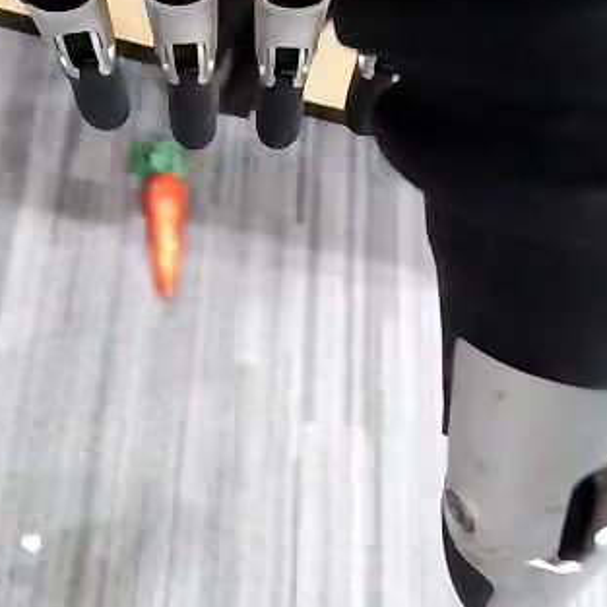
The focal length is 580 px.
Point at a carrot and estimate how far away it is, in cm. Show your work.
Location: (163, 196)
Edge pixels: (164, 173), (164, 297)
Size in the image = 297 - 173 = 124 px
Physical size ≈ 14.5 cm
Depth = focal length × physical size / size in the image = 580 × 14.5 / 124 = 67.8 cm
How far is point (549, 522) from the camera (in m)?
0.09
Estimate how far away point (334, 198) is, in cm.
79.6
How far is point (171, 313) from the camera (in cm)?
67.6
